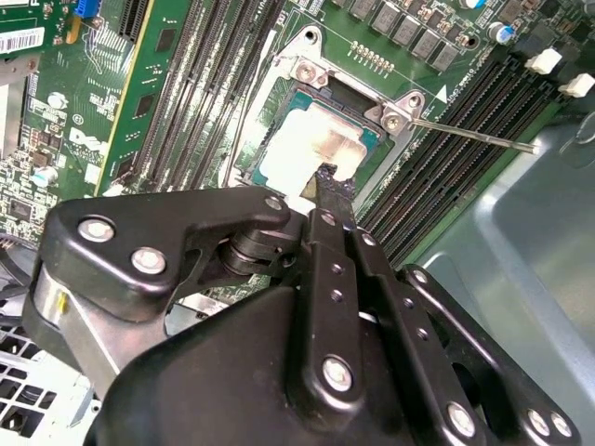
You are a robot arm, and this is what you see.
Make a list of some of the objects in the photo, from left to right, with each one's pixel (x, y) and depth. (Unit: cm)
1. green motherboard: [131, 96], 14.6 cm
2. green RAM module: [163, 20], 13.5 cm

